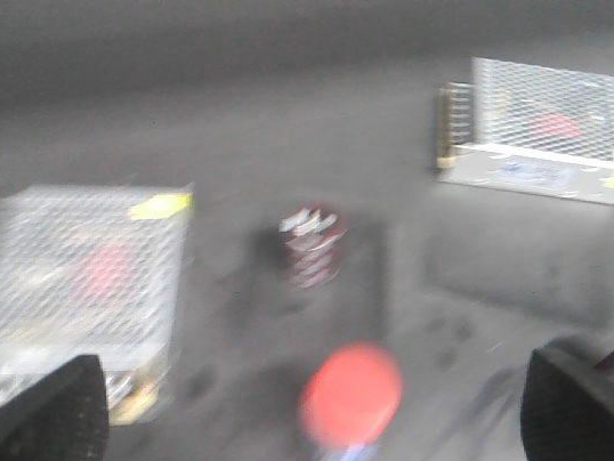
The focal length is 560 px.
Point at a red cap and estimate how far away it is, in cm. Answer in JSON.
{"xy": [350, 399], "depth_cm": 25.4}
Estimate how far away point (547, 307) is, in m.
0.375
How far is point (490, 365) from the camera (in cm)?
35.0
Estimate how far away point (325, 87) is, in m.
0.486
